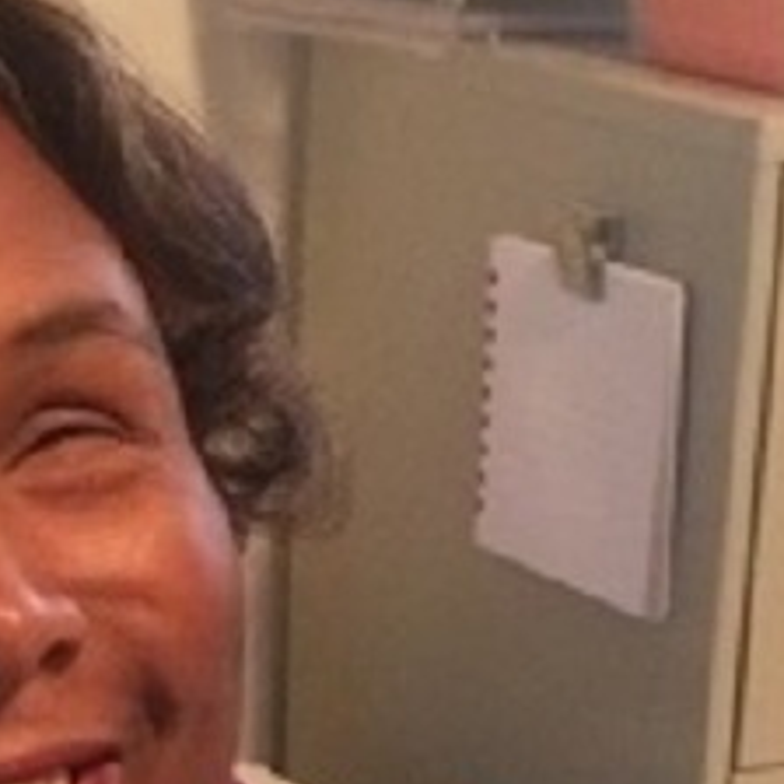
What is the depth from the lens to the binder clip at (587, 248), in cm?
136.0
